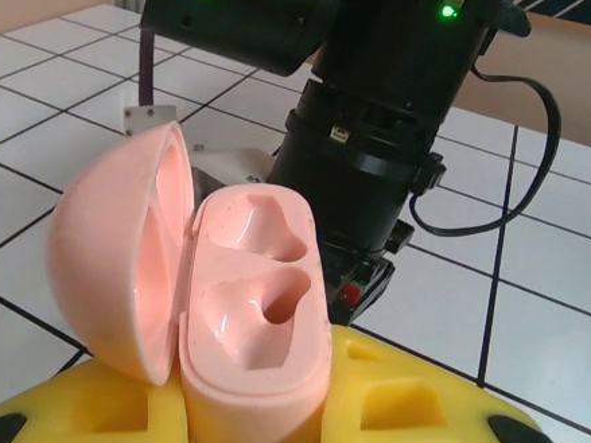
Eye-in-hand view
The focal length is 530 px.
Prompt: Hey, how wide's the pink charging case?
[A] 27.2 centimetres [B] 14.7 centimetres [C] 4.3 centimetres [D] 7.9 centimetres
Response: C

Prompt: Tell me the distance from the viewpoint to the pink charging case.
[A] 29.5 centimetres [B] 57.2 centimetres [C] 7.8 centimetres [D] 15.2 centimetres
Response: C

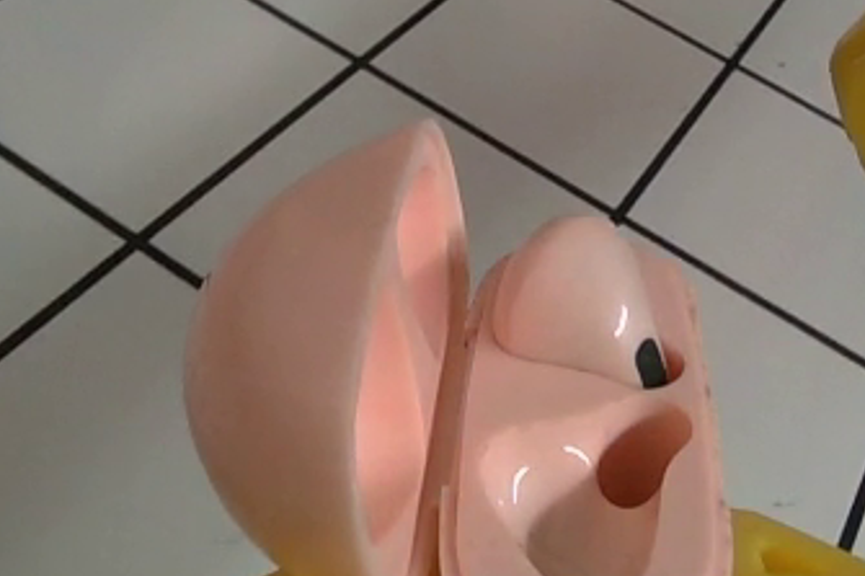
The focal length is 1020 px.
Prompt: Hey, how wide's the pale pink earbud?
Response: 1.2 centimetres

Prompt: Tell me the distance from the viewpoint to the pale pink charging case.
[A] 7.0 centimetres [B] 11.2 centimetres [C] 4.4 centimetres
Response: A

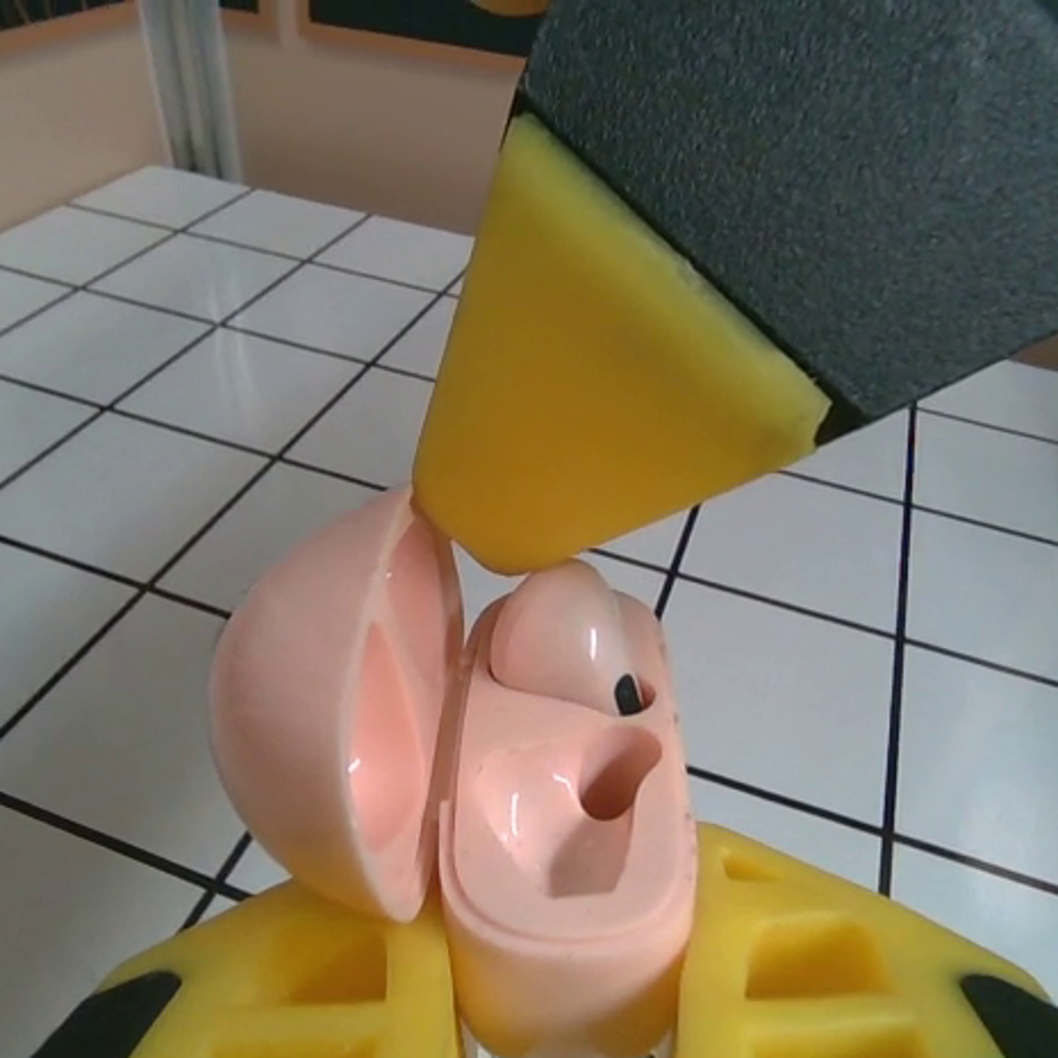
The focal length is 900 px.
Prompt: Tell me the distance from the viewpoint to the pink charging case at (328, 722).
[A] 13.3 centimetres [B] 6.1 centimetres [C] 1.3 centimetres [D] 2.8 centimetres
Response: B

